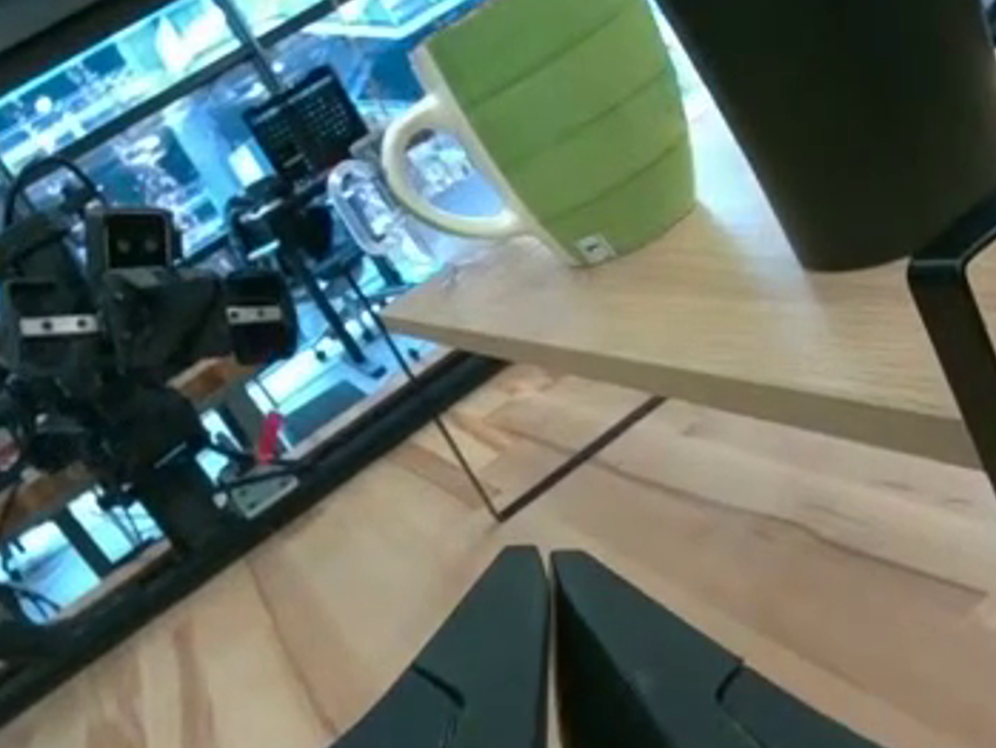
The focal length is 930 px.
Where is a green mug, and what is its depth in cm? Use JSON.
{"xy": [549, 84], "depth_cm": 32.0}
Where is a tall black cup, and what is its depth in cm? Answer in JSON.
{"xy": [820, 7], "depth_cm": 20.0}
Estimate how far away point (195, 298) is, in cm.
56.6
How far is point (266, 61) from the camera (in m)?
3.651
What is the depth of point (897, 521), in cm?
37.8
